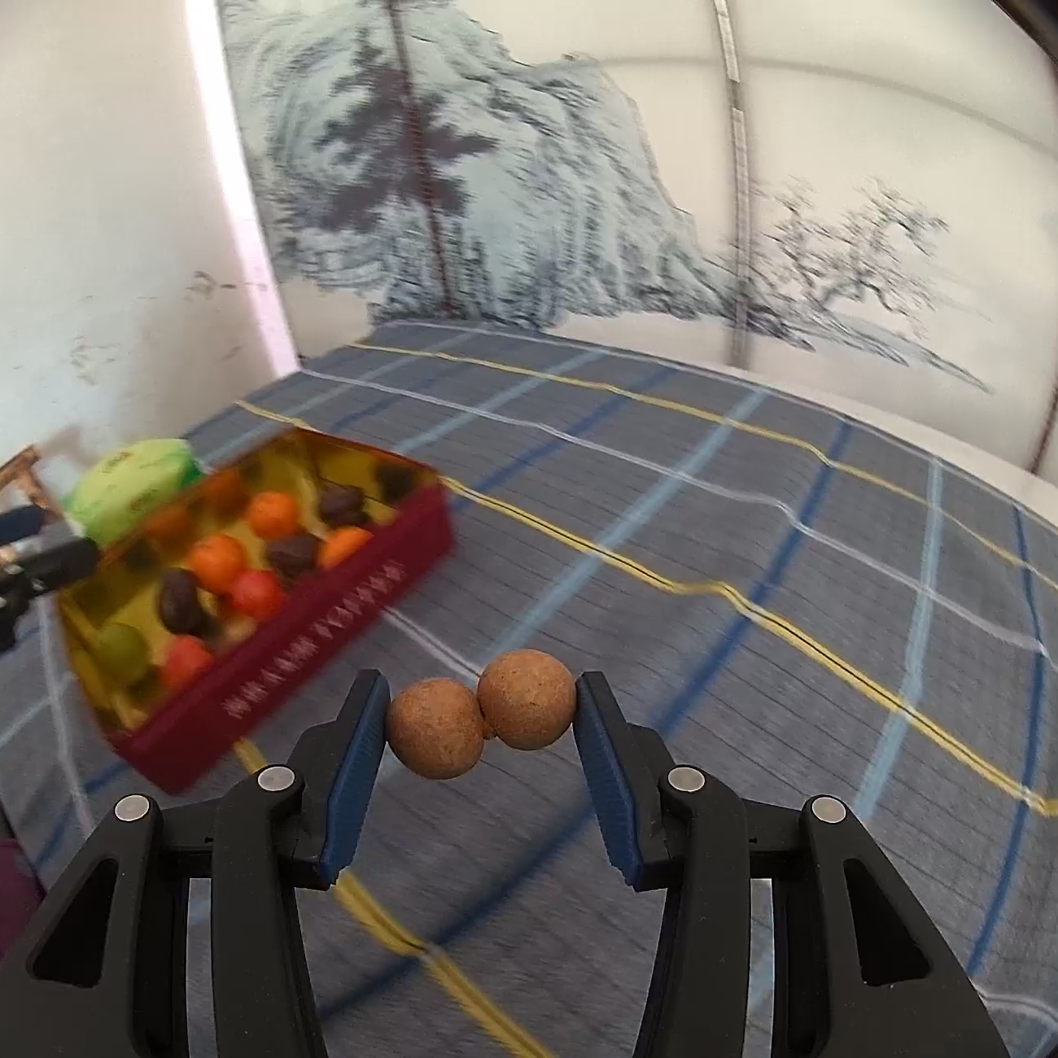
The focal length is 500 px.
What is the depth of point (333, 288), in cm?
91.7
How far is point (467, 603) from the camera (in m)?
0.281
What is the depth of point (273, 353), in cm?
114.2
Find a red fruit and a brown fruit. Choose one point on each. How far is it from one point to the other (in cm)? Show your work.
Red fruit: pixel (256, 592), depth ≈ 27.1 cm
Brown fruit: pixel (527, 688), depth ≈ 11.0 cm
Offset across the image ≈ 14.0 cm
Depth offset = 27.1 - 11.0 = 16.1 cm
Total distance = √(offset across the image² + depth offset²) = √(14.0² + 16.1²) = 21.3 cm
